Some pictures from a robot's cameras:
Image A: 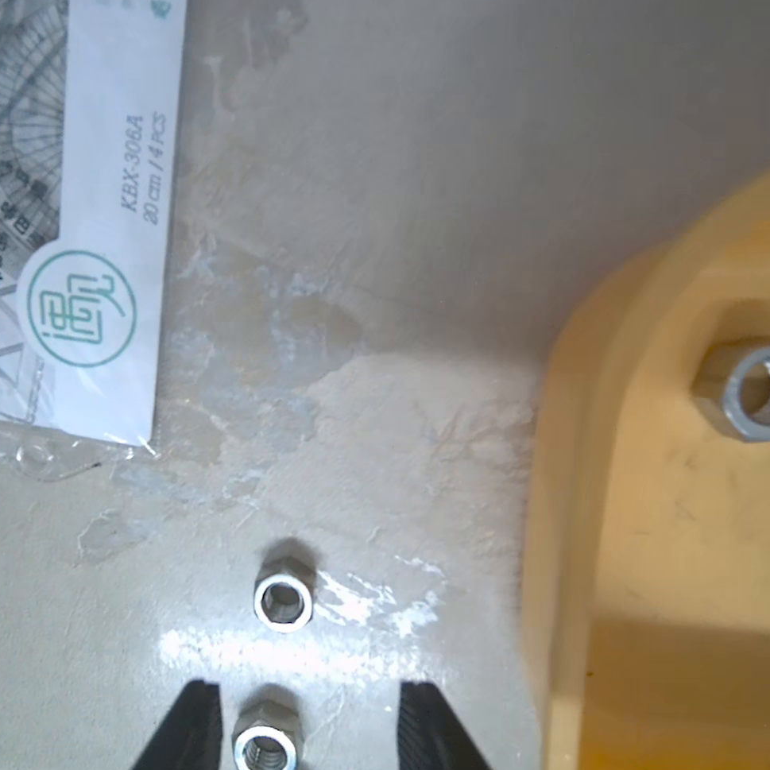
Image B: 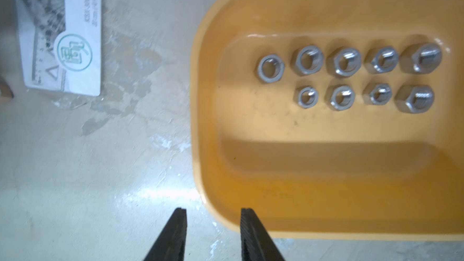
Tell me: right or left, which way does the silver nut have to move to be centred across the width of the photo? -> left
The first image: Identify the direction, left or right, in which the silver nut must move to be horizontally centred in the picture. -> left
